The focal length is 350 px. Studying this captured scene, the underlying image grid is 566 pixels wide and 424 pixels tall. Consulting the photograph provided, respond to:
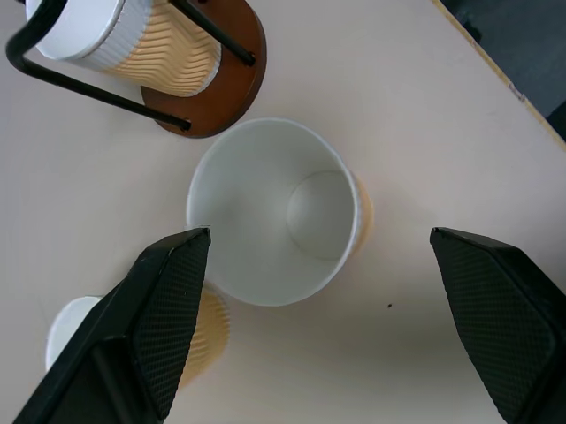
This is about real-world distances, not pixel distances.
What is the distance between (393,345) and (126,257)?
213mm

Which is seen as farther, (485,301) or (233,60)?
(233,60)

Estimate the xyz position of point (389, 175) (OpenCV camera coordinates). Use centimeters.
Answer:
(6.2, -2.2, 20.3)

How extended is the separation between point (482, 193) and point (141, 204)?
237mm

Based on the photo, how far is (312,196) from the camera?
0.221 metres

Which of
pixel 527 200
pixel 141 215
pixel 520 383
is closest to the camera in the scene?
pixel 520 383

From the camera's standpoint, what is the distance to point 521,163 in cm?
17.8

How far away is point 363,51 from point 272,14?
0.225 feet

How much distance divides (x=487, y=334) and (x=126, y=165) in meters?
0.275

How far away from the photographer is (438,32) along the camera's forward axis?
0.192m

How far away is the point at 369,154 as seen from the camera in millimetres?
207

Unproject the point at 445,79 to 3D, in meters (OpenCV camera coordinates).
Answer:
(0.089, -0.074, 0.191)

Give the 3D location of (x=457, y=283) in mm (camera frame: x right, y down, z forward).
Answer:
(45, 18, 90)

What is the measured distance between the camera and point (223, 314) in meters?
0.232

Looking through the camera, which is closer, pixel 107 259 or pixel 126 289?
pixel 126 289

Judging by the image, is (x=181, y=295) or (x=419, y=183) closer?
(x=181, y=295)

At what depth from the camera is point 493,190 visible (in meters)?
0.183

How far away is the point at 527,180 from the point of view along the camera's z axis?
17.7 centimetres

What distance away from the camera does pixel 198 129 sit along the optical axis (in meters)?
0.245

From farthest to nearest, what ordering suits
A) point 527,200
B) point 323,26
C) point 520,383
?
point 323,26 > point 527,200 > point 520,383

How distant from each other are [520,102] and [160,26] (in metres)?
0.190

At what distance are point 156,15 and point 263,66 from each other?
0.076 m

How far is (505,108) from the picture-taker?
7.11 inches
